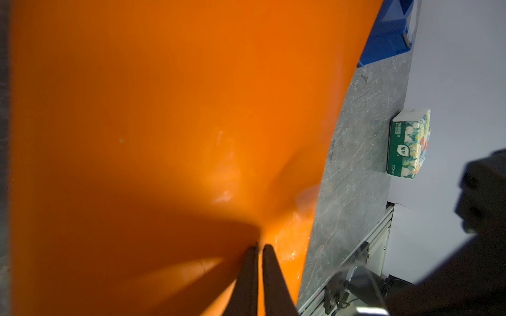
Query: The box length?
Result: My estimate is 15.6 cm.
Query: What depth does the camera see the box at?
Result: Estimated at 39.7 cm.
